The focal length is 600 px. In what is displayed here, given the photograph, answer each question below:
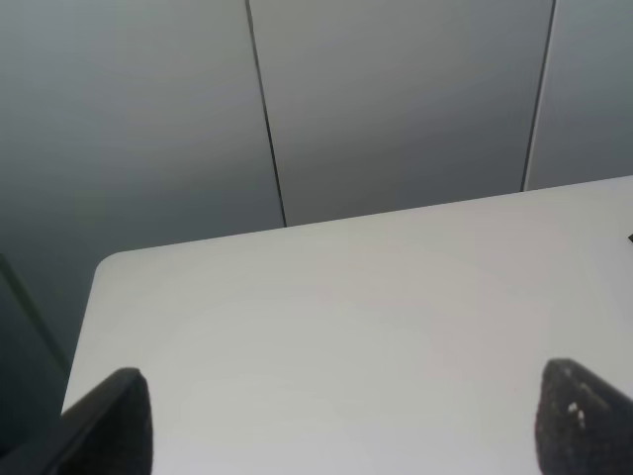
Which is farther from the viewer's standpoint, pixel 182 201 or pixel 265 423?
pixel 182 201

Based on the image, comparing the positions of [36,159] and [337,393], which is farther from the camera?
[36,159]

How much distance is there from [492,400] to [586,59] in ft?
1.63

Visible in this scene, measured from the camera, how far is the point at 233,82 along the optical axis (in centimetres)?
78.1

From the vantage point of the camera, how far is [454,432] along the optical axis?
56.3cm

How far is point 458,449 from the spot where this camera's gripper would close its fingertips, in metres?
0.47

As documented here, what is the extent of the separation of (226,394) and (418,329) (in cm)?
21.7

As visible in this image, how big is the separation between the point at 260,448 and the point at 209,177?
0.43 metres

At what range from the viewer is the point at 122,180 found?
86.0 cm

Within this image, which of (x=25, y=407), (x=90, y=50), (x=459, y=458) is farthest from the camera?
(x=25, y=407)

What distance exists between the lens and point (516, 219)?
775 millimetres

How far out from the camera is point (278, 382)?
621 millimetres

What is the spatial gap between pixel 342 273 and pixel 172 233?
0.33 meters

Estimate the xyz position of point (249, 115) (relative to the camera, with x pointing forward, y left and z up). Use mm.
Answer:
(814, 98, 171)

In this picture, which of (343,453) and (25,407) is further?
(25,407)

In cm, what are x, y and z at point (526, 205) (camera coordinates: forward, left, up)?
(79.4, -26.9, 4.7)

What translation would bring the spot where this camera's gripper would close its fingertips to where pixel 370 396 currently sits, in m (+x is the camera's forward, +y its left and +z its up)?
(0.476, -0.045, -0.124)

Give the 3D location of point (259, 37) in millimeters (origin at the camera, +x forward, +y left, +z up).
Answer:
(745, 77, 252)

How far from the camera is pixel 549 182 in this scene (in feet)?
3.12

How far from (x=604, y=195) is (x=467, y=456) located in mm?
430

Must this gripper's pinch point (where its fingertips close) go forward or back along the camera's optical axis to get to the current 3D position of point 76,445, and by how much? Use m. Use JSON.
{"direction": "back", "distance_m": 0.033}

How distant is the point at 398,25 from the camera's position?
0.76m

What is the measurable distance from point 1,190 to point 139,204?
0.608 ft

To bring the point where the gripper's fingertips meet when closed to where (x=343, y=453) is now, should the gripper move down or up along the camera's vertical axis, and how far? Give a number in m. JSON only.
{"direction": "down", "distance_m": 0.166}

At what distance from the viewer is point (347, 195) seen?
924 mm

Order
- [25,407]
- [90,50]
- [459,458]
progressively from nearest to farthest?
[459,458] → [90,50] → [25,407]

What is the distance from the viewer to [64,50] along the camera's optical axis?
72.9 centimetres
